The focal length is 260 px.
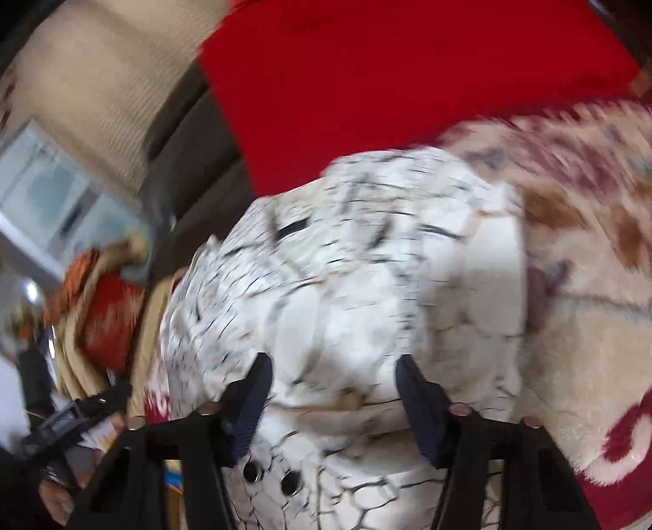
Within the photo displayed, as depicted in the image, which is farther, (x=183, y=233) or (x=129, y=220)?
(x=129, y=220)

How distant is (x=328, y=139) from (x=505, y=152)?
274 millimetres

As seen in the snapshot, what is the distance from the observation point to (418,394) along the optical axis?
0.253 feet

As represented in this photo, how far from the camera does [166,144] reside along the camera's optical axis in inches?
23.02

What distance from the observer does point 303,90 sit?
0.363m

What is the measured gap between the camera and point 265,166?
17.01 inches

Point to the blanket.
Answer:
(603, 307)

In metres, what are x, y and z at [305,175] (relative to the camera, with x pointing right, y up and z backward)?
(-0.033, 0.146, -0.406)

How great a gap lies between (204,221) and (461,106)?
55.9 cm

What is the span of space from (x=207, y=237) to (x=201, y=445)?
59.7 centimetres

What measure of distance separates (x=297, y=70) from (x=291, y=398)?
0.468 metres

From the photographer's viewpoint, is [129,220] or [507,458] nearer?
[507,458]

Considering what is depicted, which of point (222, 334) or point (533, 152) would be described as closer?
point (533, 152)

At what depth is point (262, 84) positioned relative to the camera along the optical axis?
38.5cm

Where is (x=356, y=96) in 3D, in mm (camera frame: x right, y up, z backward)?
(43, 254, -332)

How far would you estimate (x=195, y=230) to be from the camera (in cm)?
59.3

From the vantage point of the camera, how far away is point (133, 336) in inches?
24.96

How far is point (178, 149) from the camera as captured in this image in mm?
564
